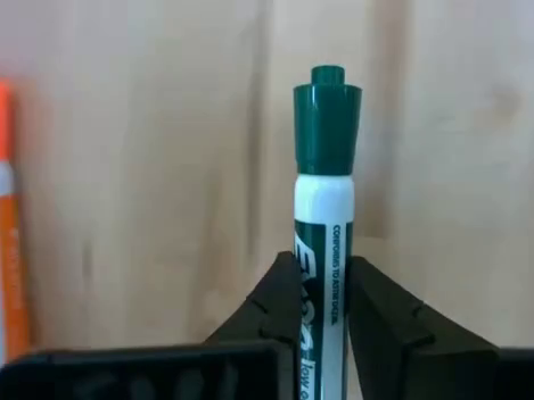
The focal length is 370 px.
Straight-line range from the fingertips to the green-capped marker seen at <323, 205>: 3 centimeters.
